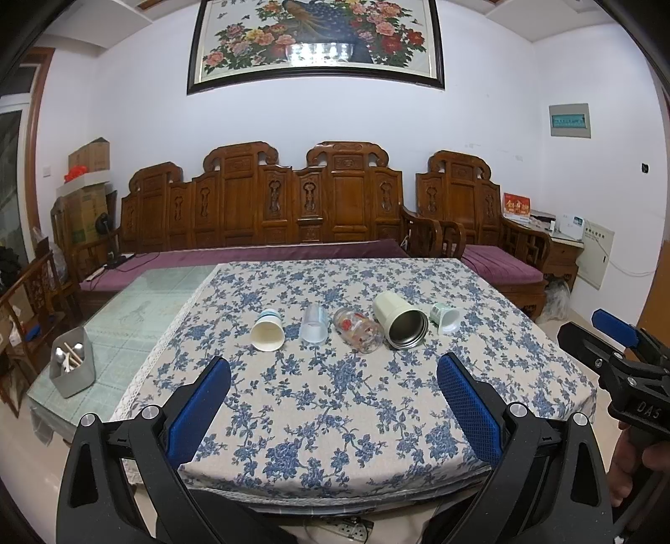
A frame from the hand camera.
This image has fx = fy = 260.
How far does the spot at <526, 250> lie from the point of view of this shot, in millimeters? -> About 1309mm
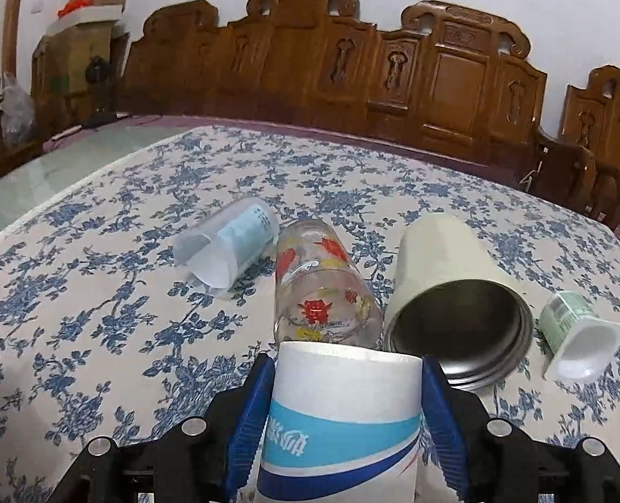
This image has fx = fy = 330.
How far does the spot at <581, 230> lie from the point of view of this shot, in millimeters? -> About 472mm
